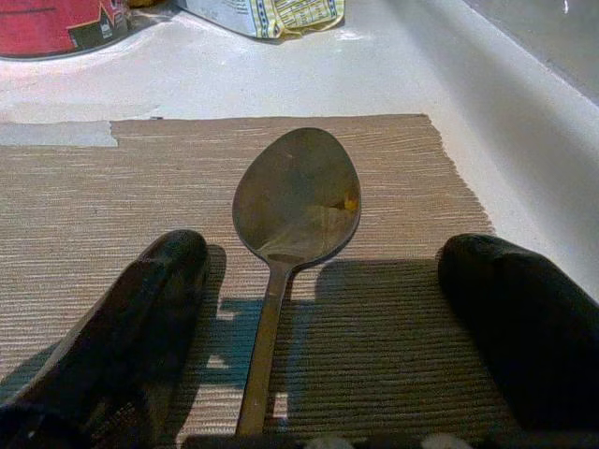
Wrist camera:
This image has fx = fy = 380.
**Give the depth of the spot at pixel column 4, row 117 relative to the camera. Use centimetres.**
18.6

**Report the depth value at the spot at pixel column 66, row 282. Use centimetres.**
11.0

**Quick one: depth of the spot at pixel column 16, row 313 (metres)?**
0.103

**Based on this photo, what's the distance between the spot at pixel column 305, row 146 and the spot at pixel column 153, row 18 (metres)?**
0.245

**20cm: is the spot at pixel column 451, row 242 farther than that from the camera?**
No

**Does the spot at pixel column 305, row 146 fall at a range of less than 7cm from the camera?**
No

